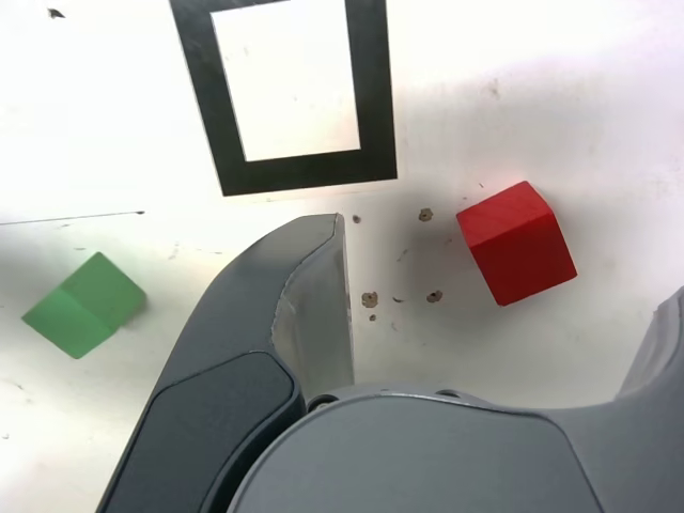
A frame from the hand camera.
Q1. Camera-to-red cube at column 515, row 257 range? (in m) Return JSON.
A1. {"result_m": 0.194}

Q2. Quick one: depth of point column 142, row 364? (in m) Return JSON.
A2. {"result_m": 0.307}

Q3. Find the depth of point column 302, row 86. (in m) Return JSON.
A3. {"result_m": 0.203}

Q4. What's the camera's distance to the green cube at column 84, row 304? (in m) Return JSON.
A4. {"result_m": 0.232}

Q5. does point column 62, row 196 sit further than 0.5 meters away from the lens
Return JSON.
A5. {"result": false}

